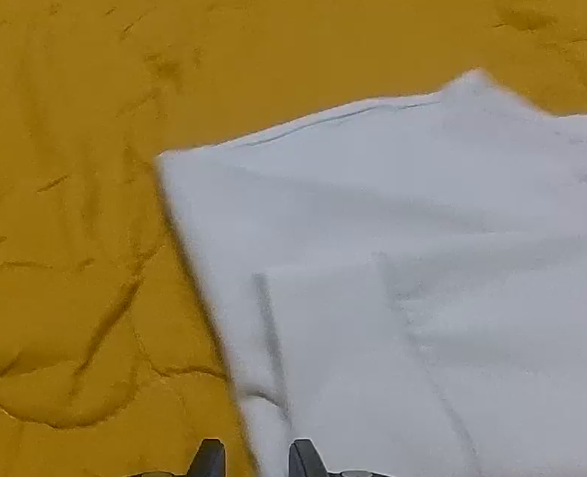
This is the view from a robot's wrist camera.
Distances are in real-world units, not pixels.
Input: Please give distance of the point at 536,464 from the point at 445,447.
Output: about 3.4 centimetres
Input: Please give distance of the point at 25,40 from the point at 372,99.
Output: about 25.3 centimetres
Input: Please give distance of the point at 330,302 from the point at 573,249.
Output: about 13.7 centimetres
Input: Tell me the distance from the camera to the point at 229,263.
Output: about 21.7 centimetres
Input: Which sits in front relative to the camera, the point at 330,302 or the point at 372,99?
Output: the point at 330,302
